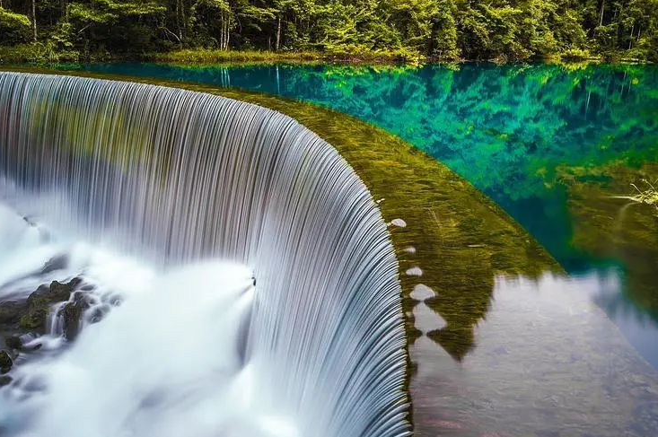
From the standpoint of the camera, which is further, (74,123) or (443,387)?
(74,123)

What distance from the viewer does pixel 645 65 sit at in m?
37.1

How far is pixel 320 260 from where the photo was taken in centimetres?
532

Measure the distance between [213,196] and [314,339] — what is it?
11.4ft

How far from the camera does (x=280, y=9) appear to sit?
24.4 meters

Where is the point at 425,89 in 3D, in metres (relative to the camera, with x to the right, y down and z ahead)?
(3.61, -4.87, 20.19)

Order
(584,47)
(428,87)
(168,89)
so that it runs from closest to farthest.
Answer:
1. (168,89)
2. (428,87)
3. (584,47)

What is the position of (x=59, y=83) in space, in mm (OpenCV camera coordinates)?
(-5206, -2621, 9920)

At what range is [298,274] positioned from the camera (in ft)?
18.7

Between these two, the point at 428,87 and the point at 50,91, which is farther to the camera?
the point at 428,87

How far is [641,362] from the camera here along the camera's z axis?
356 centimetres

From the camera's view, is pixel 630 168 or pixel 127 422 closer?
pixel 127 422

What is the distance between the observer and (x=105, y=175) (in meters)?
9.17

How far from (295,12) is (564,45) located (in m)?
22.2

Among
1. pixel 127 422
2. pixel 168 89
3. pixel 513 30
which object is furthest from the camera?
pixel 513 30

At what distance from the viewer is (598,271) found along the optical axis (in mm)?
6050

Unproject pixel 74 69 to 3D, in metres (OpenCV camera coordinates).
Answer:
(-7.12, -4.16, 14.34)

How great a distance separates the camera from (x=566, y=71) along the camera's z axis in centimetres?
3044

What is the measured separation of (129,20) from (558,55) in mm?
28851

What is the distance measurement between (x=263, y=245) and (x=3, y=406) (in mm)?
3493

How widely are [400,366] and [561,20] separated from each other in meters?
40.9

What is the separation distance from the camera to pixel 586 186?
9344mm

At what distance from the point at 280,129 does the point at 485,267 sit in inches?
154
